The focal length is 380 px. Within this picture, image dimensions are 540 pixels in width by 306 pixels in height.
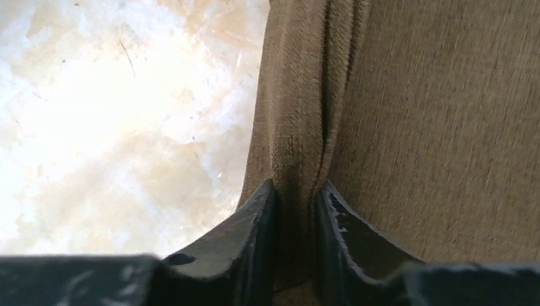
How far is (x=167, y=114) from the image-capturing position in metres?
0.184

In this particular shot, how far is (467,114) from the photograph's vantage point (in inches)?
6.25

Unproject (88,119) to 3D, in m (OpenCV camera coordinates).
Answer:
(-0.086, -0.016, 0.187)

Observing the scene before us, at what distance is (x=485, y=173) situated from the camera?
15.8 cm

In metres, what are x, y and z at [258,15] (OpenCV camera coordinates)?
(-0.005, -0.068, 0.182)

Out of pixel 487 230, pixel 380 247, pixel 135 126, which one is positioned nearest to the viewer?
pixel 380 247

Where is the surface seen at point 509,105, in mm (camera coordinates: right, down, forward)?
(107, -21, 157)

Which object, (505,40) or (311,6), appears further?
(505,40)

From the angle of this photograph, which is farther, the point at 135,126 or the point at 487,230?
the point at 135,126

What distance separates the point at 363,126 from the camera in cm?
16.3

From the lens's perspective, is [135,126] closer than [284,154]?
No

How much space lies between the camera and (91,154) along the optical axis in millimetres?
186

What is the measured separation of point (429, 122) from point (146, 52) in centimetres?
13.8

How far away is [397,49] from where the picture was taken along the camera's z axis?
163 millimetres

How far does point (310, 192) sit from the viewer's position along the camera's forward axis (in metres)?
0.129

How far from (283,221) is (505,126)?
0.110 meters

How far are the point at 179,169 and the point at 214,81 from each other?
0.045m

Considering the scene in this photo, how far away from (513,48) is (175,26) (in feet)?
0.523

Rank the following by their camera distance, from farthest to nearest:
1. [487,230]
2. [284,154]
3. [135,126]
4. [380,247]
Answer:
[135,126] > [487,230] > [284,154] > [380,247]

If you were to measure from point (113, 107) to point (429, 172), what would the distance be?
0.150 metres

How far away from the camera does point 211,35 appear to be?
0.183m

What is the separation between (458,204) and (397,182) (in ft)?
0.095

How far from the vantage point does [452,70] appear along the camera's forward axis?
0.525 feet
